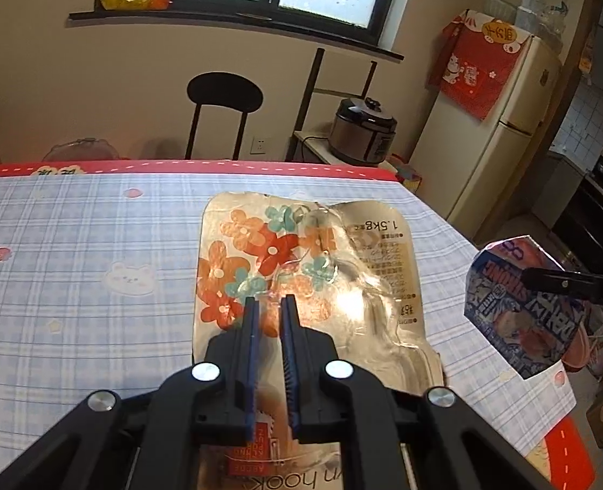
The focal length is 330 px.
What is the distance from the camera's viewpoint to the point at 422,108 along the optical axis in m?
1.86

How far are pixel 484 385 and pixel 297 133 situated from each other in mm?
1418

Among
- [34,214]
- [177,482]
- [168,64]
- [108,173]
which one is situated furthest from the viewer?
[168,64]

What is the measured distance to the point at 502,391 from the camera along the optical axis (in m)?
0.37

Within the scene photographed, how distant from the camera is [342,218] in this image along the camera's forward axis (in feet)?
0.54

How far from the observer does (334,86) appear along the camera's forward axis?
4.881 feet

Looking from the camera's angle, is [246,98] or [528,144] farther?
[528,144]

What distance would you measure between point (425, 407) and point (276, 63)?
145.4 cm

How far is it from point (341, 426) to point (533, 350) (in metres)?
0.25

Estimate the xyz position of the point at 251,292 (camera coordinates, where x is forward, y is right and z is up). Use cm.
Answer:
(13.3, -2.0, -1.9)

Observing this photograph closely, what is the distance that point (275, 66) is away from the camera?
4.179 feet

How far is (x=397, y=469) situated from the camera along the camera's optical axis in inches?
1.96

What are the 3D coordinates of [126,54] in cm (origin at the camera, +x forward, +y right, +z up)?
(92.5, -61.4, 68.0)

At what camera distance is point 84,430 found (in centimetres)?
4.9

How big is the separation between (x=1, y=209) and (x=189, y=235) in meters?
0.31

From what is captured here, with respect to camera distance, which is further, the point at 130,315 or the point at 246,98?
the point at 246,98

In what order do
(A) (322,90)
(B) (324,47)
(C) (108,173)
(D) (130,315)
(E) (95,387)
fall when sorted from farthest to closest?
1. (A) (322,90)
2. (B) (324,47)
3. (C) (108,173)
4. (D) (130,315)
5. (E) (95,387)

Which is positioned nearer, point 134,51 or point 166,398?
point 166,398

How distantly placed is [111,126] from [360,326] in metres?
1.31

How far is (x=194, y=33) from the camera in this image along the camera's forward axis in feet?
3.30

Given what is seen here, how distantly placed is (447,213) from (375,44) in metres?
1.01

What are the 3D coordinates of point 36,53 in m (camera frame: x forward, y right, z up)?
(0.721, -0.898, 0.657)

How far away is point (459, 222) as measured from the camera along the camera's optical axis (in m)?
1.80
